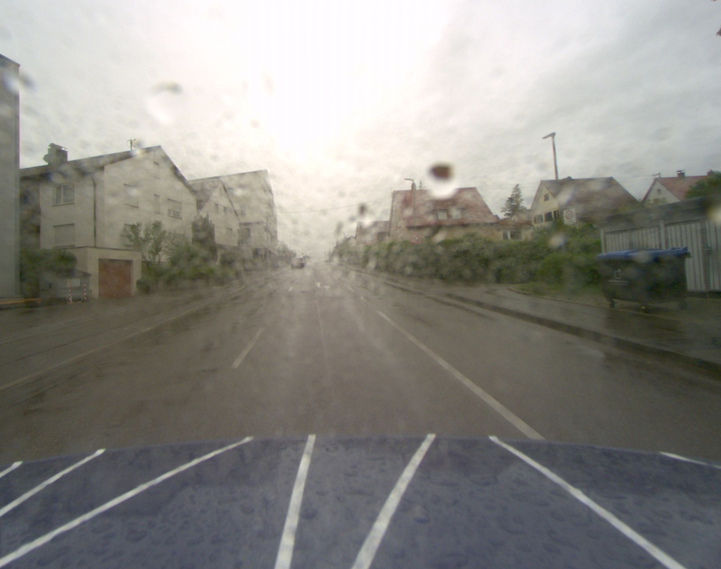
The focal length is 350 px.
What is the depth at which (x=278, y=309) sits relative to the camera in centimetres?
1200

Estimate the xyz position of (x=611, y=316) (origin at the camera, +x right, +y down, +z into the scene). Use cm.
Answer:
(544, 67, 877)

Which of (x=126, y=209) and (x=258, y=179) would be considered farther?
(x=258, y=179)

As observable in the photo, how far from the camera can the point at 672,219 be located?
32.0 ft

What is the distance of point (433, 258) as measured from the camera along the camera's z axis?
69.0ft

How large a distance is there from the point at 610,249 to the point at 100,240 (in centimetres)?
2498

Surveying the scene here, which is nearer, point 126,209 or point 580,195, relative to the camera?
point 126,209

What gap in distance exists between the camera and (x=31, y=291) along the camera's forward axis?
1406 centimetres

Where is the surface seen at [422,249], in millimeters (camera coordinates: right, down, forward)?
(3474, -2135, 21843)

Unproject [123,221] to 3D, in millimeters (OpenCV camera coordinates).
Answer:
(-15800, -4124, 21187)

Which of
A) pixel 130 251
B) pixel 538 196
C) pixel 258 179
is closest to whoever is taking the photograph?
pixel 130 251

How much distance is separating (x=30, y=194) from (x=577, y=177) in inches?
2279

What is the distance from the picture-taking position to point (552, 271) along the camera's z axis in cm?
1369

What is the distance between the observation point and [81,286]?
1506 centimetres

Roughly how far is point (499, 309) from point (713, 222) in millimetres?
4731

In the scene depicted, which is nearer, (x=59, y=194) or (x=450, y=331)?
(x=450, y=331)

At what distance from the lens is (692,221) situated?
933 cm

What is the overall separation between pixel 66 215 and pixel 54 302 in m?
10.6

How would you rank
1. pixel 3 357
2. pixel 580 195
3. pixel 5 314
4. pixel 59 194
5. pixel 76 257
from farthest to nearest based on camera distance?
pixel 580 195, pixel 59 194, pixel 76 257, pixel 5 314, pixel 3 357

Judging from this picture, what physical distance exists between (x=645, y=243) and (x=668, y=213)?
968 millimetres

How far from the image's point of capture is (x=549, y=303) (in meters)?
11.0

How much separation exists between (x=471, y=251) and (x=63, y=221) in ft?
82.4

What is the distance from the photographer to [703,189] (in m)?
38.0
